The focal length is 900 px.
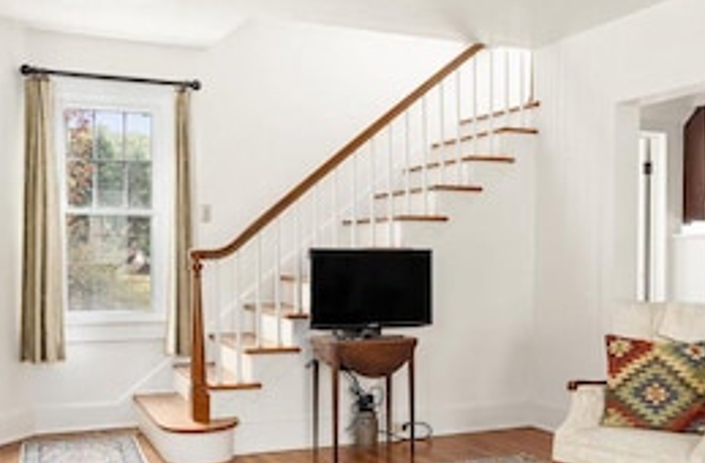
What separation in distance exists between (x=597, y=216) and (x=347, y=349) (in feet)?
5.61

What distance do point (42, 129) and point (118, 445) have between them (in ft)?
6.49

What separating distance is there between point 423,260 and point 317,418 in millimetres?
1115

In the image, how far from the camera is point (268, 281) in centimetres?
615

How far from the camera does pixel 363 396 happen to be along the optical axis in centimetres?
522

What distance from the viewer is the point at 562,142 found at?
567 cm

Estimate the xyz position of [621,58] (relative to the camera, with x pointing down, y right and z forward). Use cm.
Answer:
(-96, 152, 514)

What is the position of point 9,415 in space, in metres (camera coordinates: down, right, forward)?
(1.15, -2.11, 5.63)

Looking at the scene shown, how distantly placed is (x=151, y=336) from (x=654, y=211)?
12.6ft

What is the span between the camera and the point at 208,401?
197 inches

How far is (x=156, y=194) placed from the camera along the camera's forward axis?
20.4ft

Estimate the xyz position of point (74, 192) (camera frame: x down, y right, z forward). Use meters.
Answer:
(-0.23, -1.79, 6.08)

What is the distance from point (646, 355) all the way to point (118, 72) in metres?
4.02

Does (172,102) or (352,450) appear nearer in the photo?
(352,450)

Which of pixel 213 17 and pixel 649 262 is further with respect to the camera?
pixel 649 262

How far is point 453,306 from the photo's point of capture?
18.7ft

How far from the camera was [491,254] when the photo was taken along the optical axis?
579 cm

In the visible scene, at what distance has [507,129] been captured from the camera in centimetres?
594

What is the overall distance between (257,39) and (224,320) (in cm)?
194

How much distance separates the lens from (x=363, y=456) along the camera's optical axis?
5009mm

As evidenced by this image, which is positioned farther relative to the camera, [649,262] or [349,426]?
[649,262]
